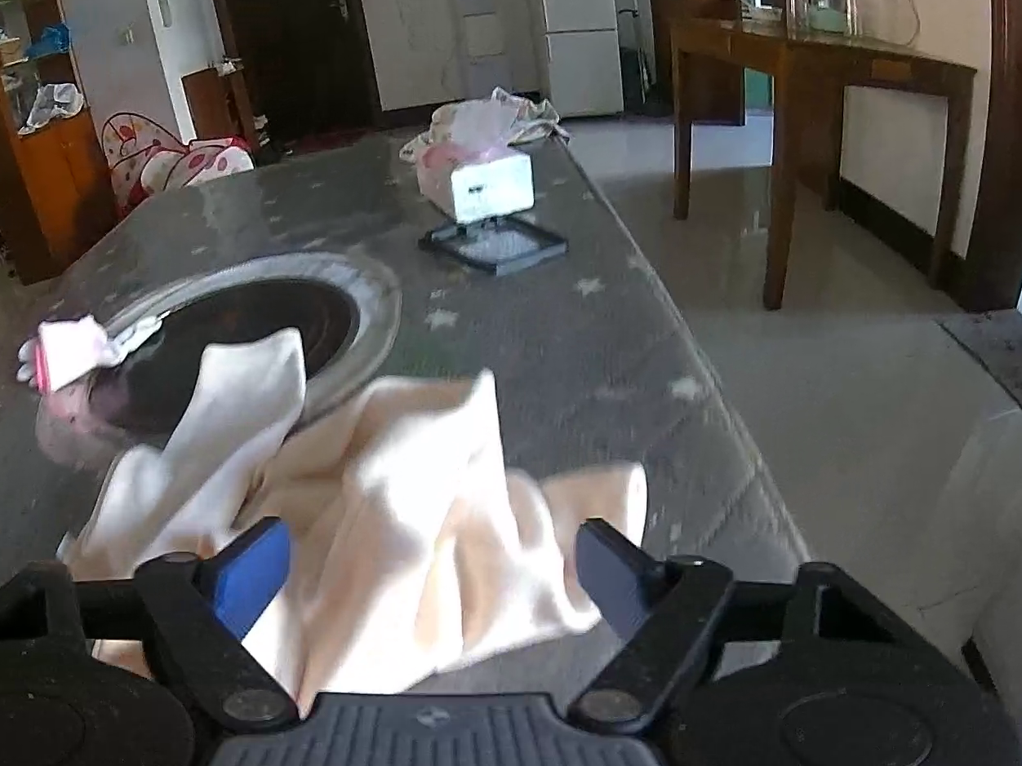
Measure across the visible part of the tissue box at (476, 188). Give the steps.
Real size ≈ 5.9 cm
Endpoints: (473, 161), (481, 220)
Size in the image = √((481 − 473)² + (220 − 161)²) = 60 px
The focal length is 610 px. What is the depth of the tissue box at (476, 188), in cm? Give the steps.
Depth = focal length × real size / size in the image = 610 × 5.9 / 60 = 60.0 cm
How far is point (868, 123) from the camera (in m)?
1.736
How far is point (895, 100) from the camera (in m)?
1.526
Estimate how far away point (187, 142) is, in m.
3.357
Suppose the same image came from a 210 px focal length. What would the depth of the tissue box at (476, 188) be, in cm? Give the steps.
Depth = focal length × real size / size in the image = 210 × 5.9 / 60 = 20.6 cm
